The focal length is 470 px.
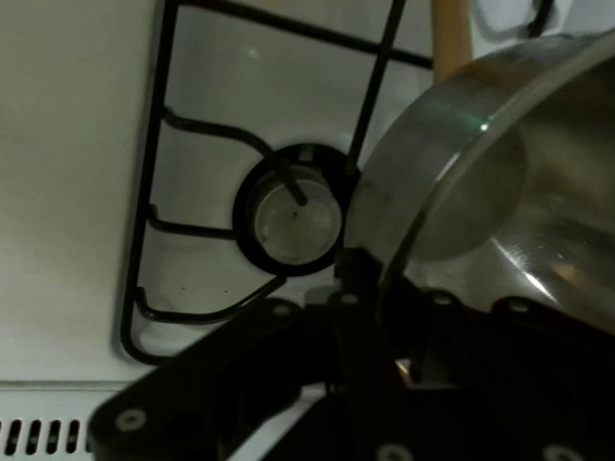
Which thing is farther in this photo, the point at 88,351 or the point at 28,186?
the point at 88,351

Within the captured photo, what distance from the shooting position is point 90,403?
0.315 meters

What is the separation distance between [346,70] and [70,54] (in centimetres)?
15.8

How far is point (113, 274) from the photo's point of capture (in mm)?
296

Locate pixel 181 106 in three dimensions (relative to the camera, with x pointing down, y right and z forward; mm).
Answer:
(-72, -73, 269)

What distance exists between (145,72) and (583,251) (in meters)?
0.240

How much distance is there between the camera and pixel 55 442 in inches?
11.36

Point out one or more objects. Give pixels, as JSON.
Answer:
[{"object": "bowl", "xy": [405, 173]}]

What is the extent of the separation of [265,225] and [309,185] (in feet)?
0.131

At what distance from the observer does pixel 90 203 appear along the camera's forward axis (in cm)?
27.4

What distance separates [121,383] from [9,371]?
0.073 m

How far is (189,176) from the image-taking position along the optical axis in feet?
0.944

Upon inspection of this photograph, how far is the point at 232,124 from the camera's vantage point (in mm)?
283

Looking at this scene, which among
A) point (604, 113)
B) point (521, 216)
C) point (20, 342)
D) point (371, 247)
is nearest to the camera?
point (371, 247)

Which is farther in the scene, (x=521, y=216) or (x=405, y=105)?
(x=405, y=105)

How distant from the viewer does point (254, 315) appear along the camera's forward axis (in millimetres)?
118

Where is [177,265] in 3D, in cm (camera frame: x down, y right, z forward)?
(2.3, -8.8, 30.9)

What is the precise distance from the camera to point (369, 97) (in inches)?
11.89
